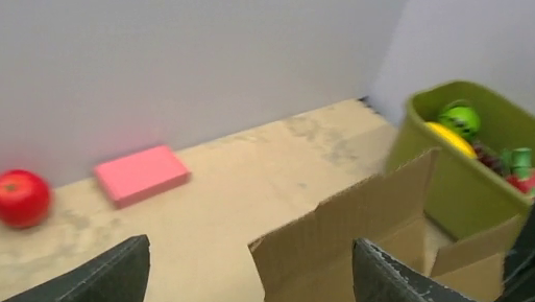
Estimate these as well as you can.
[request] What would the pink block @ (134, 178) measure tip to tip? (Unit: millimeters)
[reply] about 129 mm
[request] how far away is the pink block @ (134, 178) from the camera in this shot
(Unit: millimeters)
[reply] about 642 mm
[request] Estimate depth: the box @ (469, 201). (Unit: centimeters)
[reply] about 64.8 cm
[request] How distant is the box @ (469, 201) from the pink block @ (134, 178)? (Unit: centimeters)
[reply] about 53.6 cm
